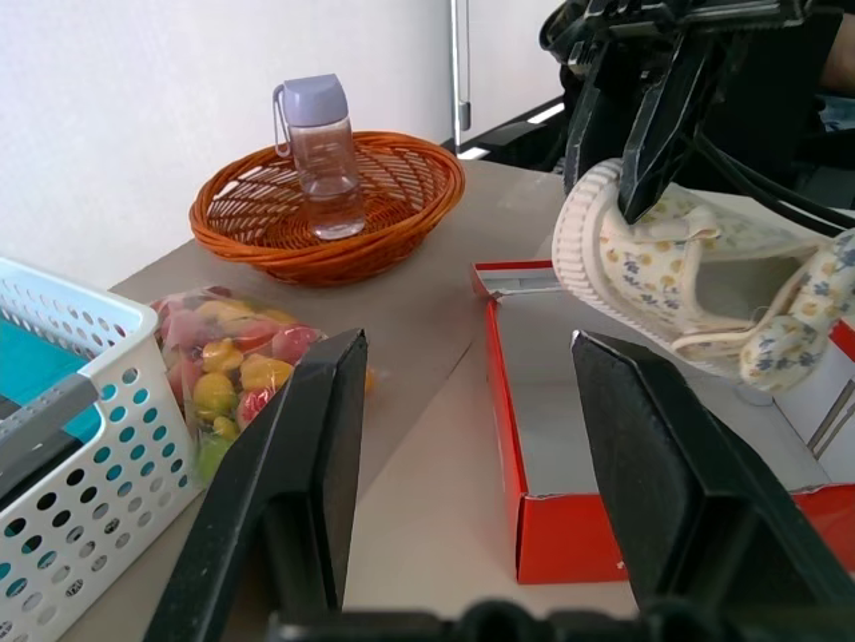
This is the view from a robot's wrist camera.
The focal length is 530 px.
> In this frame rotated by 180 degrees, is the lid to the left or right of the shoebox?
Right.
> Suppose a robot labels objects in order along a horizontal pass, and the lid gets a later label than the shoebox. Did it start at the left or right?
Right.
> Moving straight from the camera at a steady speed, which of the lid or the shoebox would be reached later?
The lid.
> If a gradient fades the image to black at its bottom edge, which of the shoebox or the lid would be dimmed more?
The shoebox.
